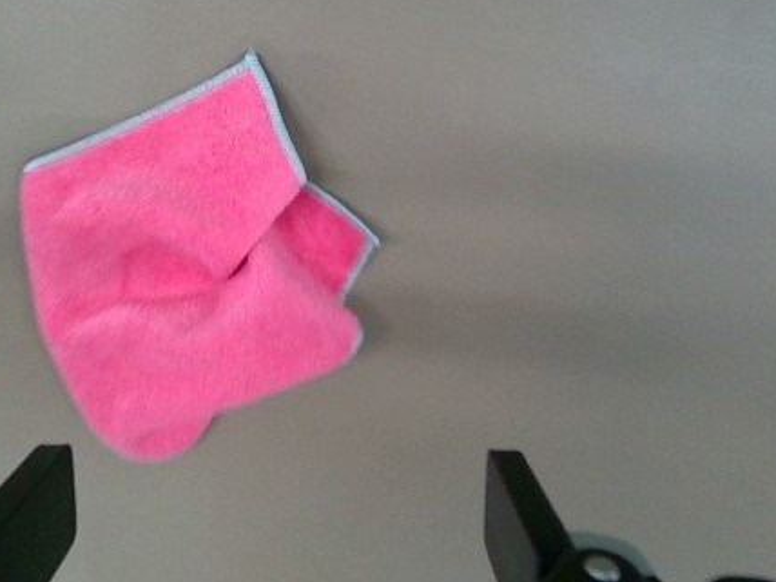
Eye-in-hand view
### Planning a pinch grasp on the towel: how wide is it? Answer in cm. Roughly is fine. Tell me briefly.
The towel: about 18 centimeters.

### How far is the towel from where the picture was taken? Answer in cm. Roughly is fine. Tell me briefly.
Somewhere near 39 centimeters.

